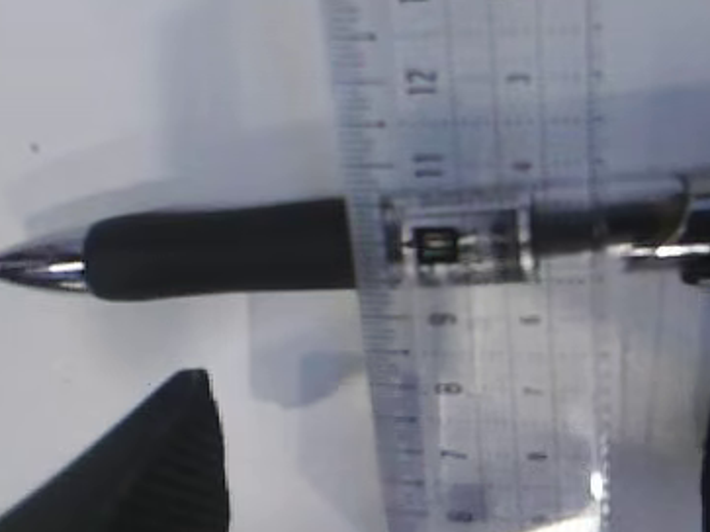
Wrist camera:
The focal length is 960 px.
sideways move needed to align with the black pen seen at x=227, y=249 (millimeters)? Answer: Left 28 mm
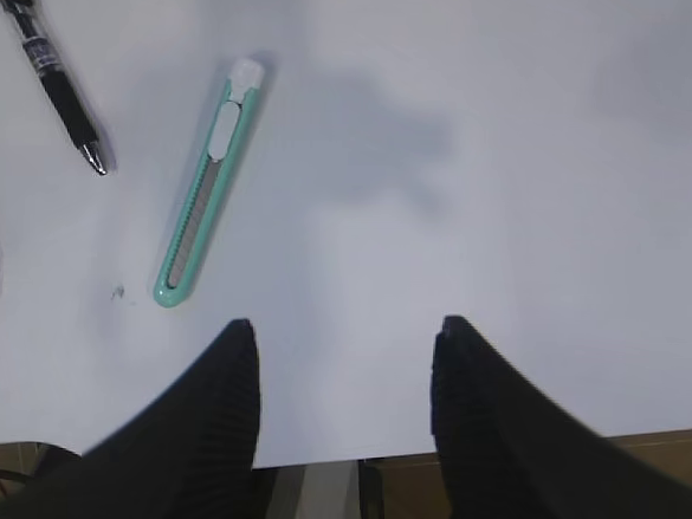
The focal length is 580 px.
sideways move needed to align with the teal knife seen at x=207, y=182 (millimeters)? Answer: Left 63 mm
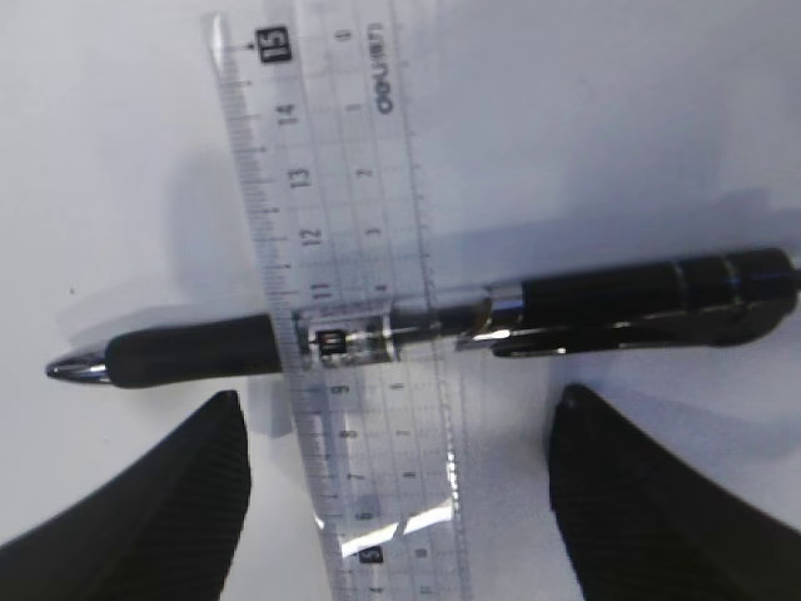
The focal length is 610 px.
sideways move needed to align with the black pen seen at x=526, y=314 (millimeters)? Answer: Right 22 mm
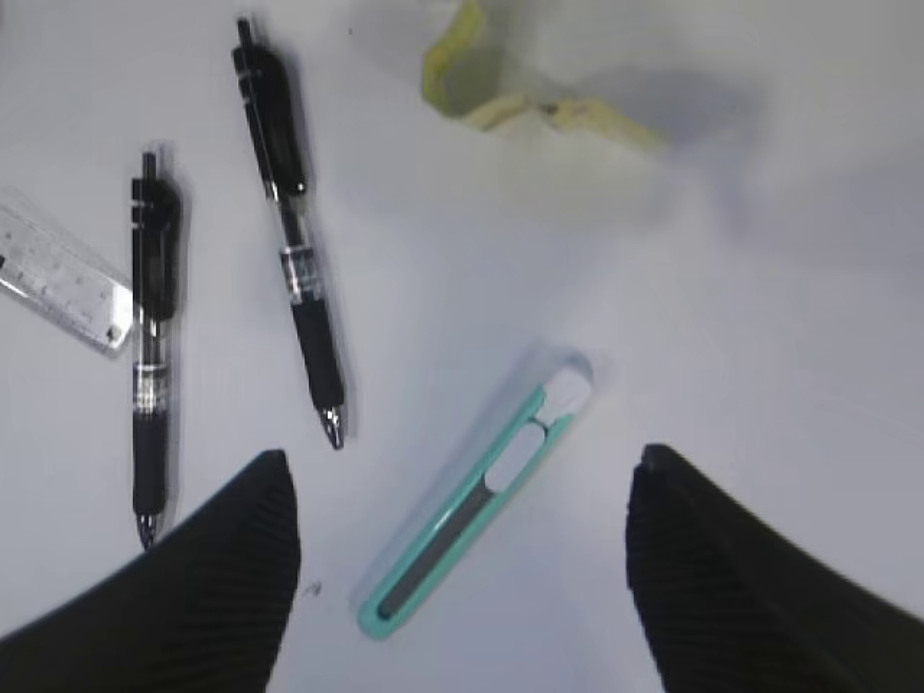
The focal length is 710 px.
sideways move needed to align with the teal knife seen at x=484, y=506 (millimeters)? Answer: Right 11 mm
